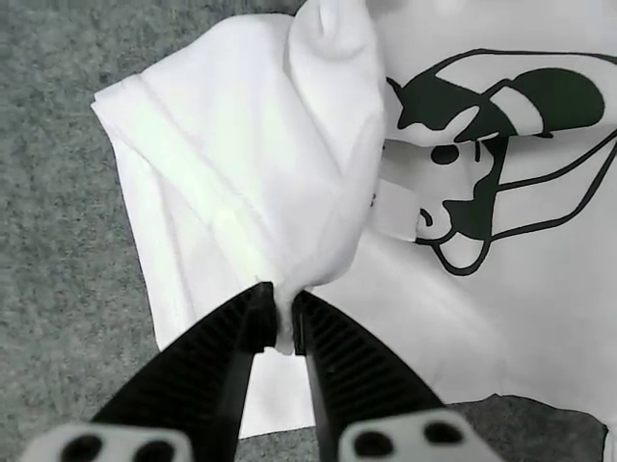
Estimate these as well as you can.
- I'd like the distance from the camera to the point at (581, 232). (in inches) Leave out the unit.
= 6.9
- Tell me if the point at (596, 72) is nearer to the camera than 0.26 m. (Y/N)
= Y
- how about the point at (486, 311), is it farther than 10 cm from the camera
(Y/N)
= Y
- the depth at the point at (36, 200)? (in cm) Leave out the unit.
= 18.3
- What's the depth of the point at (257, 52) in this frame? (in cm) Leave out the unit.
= 15.4
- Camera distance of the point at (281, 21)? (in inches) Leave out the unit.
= 6.2
